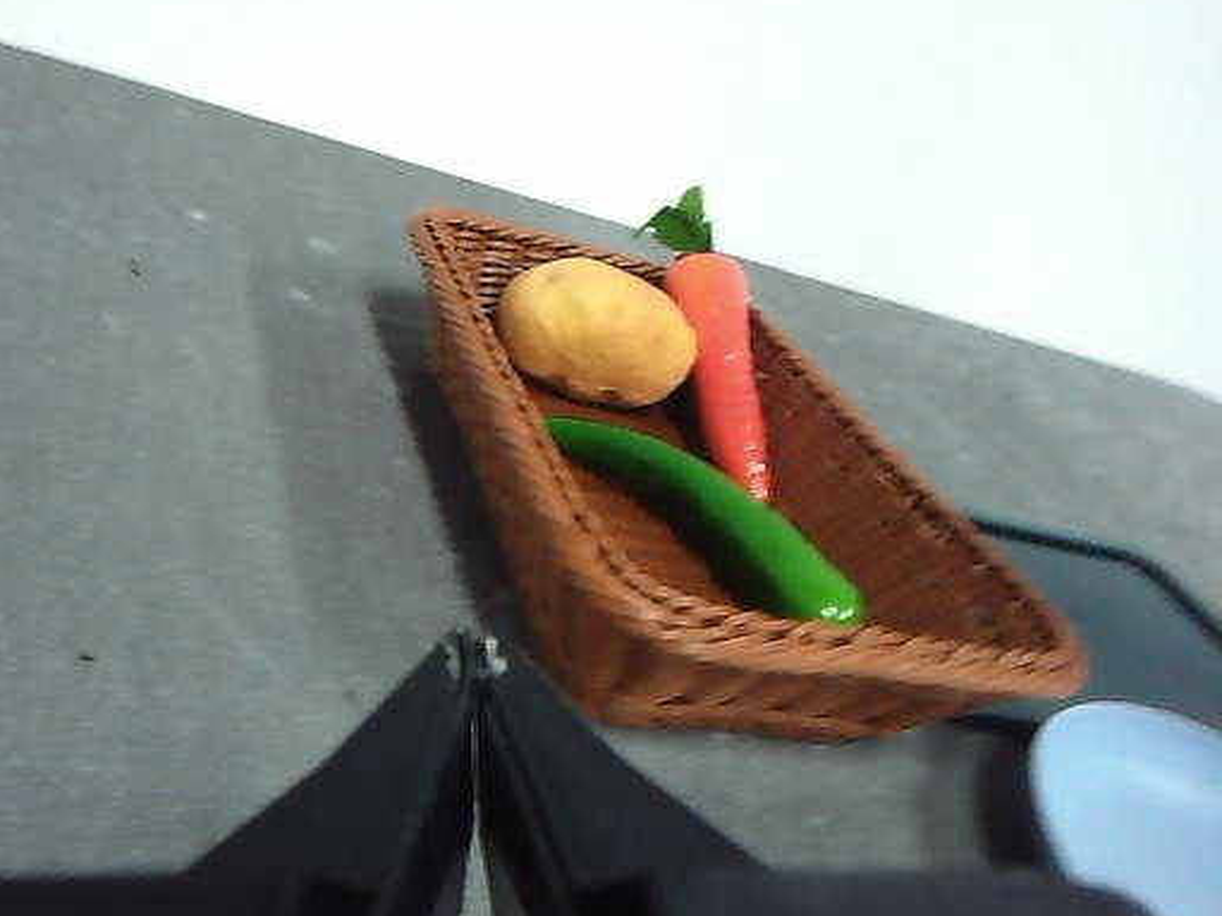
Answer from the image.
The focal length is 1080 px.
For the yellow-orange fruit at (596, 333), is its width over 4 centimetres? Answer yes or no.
Yes
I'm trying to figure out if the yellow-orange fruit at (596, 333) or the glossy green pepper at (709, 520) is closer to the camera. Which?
The glossy green pepper is closer to the camera.
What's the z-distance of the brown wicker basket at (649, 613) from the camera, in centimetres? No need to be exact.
Approximately 29 centimetres.
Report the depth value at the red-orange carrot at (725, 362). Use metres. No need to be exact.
Maybe 0.50 metres.
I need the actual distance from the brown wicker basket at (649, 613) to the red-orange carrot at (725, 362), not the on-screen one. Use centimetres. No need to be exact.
Around 24 centimetres.
